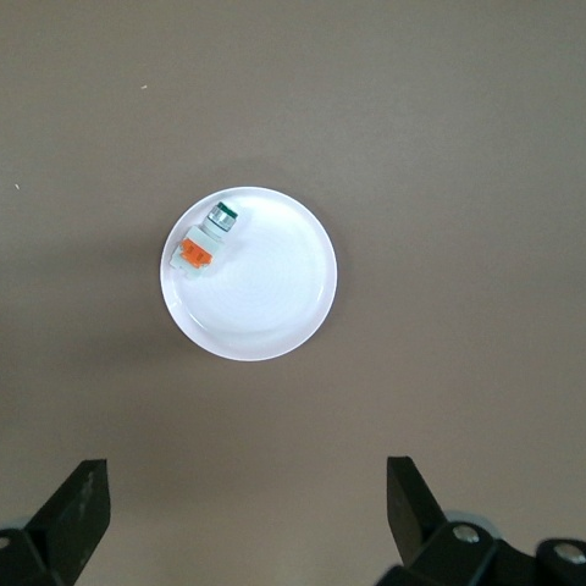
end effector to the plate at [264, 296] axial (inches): 14.0
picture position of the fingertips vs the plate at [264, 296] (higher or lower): lower
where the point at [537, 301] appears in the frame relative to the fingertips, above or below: above
